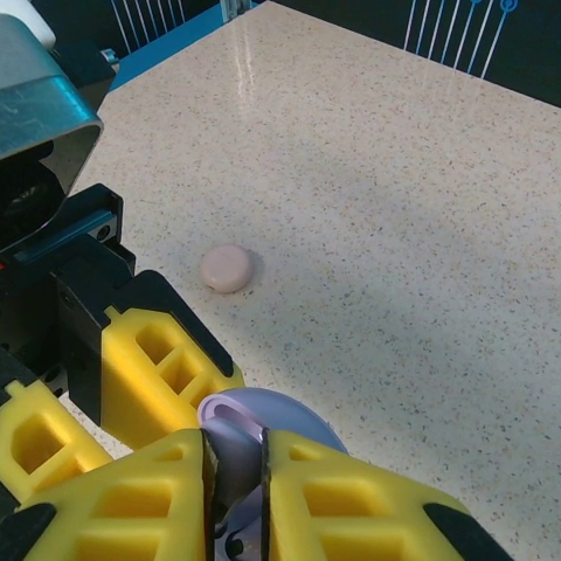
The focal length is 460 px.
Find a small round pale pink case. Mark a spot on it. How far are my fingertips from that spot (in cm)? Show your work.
Where the fingertips would meet: at (236, 455), depth ≈ 9.3 cm
Small round pale pink case: at (228, 269), depth ≈ 41.7 cm
Ahead = object depth - fingertip depth = 41.7 - 9.3 = 32.4 cm
Right of the fingertips ≈ -0.2 cm
Down from the fingertips ≈ -4.9 cm
Straight-line distance = √(ahead² + right² + down²) = √(32.4² + (-0.2)² + (-4.9)²) = 32.8 cm
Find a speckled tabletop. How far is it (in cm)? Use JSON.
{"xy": [415, 210], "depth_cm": 45.0}
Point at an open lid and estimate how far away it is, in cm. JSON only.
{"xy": [310, 423], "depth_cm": 10.7}
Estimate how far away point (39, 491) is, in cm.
9.5
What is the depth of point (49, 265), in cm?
12.4
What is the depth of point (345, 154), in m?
0.508
